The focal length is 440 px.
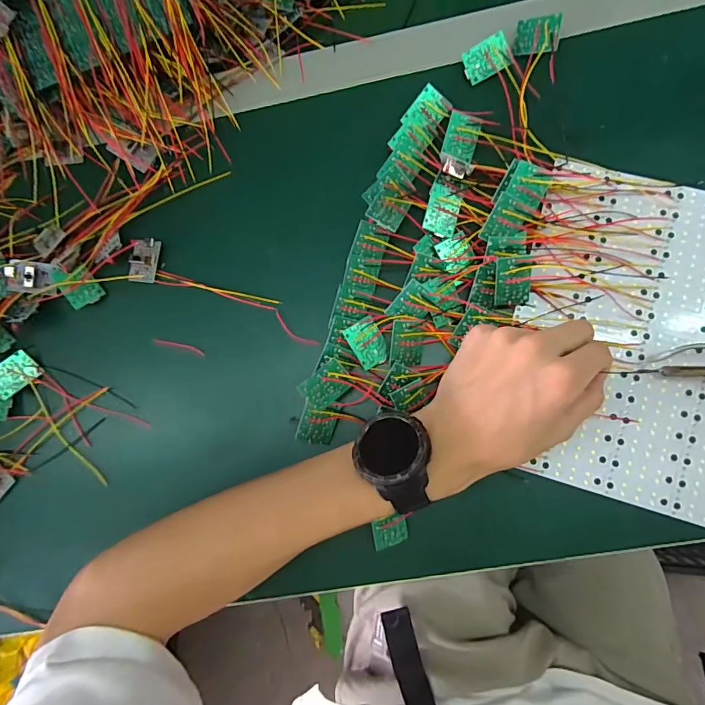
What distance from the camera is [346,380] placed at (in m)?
0.323

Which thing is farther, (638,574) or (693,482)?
(638,574)

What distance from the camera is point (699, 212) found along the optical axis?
315 mm

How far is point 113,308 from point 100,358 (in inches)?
1.69

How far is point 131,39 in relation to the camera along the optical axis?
1.141 feet

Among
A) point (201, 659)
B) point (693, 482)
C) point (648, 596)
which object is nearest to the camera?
point (693, 482)

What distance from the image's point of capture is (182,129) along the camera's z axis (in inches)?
14.60

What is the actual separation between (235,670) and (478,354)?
43.49 inches

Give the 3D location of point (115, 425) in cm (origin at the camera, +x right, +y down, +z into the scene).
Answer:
(-19.3, 5.9, 36.4)

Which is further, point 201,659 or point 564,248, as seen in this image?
point 201,659

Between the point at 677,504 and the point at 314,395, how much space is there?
26.7 centimetres

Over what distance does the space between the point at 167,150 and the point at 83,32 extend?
108 millimetres

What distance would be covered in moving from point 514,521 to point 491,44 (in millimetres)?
372

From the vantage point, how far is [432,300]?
32.0 centimetres

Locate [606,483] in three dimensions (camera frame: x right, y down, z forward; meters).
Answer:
(0.182, 0.094, 0.308)

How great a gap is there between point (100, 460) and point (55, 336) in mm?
110

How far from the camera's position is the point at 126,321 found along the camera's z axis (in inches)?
14.62

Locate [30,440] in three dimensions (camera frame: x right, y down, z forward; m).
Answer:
(-0.268, 0.073, 0.376)

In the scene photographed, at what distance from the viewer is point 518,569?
47.0 centimetres

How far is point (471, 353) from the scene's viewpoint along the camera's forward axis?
11.14 inches

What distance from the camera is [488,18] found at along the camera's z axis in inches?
13.75

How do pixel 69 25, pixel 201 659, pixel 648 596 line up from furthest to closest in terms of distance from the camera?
pixel 201 659 > pixel 648 596 > pixel 69 25

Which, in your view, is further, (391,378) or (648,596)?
(648,596)
